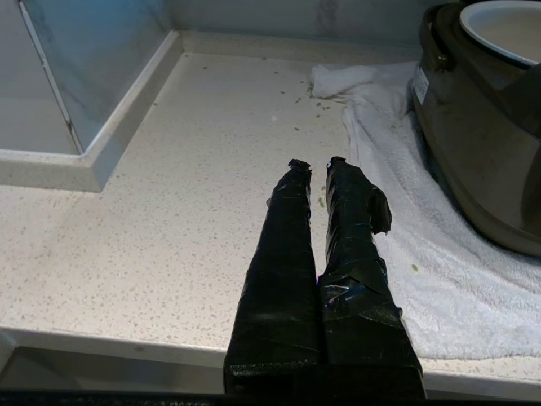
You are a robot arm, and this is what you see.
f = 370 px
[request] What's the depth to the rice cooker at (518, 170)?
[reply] approximately 31.7 cm
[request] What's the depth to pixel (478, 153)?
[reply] approximately 35.3 cm
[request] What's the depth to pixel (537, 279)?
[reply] approximately 36.2 cm
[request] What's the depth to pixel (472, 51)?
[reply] approximately 37.4 cm
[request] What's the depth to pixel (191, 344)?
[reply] approximately 31.7 cm
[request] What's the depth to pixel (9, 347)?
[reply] approximately 33.2 cm
